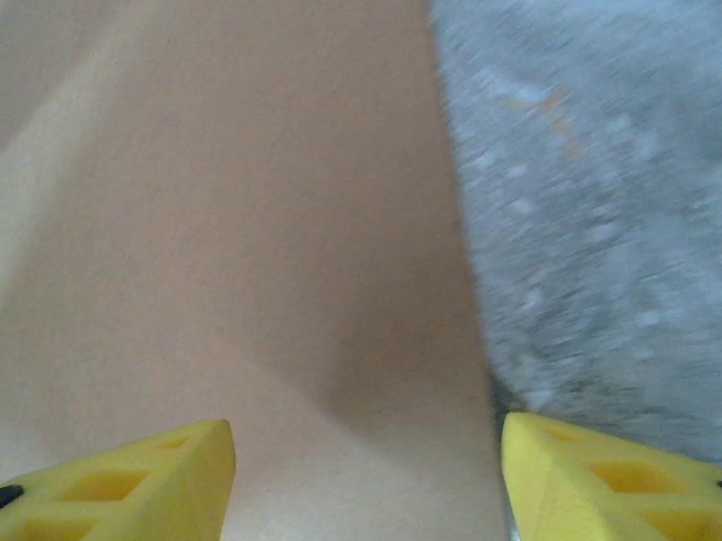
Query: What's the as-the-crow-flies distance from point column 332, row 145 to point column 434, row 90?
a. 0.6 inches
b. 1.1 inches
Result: b. 1.1 inches
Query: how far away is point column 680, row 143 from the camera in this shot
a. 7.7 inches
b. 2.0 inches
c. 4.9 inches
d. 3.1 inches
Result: d. 3.1 inches
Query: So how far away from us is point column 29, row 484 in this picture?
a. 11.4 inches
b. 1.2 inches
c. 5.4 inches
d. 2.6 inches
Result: d. 2.6 inches
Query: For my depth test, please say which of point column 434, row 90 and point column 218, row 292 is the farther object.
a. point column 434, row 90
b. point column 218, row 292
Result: b. point column 218, row 292
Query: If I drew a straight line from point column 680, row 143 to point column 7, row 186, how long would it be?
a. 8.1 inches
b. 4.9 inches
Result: a. 8.1 inches
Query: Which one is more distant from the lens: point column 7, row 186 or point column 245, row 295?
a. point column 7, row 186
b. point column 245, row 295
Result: a. point column 7, row 186
